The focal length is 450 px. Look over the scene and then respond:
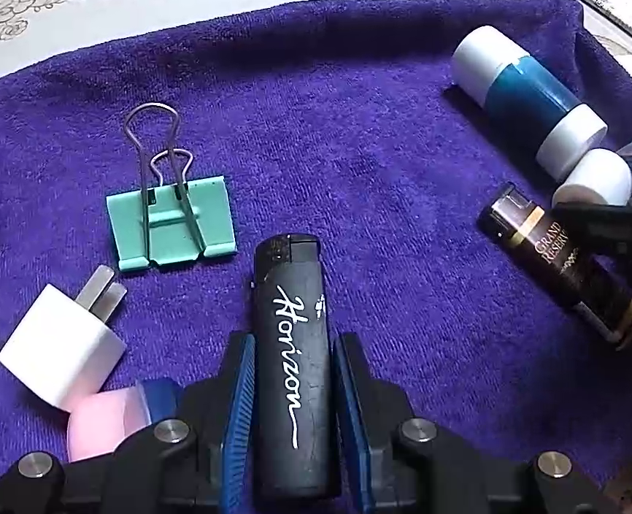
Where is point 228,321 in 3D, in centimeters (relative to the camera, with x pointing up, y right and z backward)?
(-2.1, -2.8, -14.2)

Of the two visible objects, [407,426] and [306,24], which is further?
[306,24]

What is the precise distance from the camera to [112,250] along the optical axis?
0.150 meters

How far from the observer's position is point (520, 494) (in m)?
0.065

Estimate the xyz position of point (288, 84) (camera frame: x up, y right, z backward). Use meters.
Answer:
(0.080, -0.012, -0.197)

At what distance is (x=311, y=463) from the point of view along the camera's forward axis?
105 millimetres

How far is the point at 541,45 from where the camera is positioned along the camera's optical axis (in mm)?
215

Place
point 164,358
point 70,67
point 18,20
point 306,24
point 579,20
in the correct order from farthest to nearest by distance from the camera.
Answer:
point 18,20 > point 579,20 > point 306,24 > point 70,67 > point 164,358

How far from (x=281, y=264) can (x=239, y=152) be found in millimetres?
66

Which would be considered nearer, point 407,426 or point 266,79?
point 407,426

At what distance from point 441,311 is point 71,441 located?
0.401 ft

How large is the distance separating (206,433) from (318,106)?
6.05 inches

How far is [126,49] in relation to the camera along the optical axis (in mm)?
164

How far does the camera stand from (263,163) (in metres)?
0.174

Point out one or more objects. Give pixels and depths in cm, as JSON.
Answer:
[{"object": "green binder clip", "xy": [170, 219], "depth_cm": 14.2}, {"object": "small white-capped bottle", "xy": [590, 178], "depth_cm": 15.3}, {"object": "white plug", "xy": [66, 344], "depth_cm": 10.7}, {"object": "purple towel", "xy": [336, 134], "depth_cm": 18.4}]

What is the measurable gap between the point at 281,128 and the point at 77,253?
9.7 centimetres

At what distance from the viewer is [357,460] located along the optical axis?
0.076 metres

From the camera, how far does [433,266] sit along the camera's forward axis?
15.7 cm
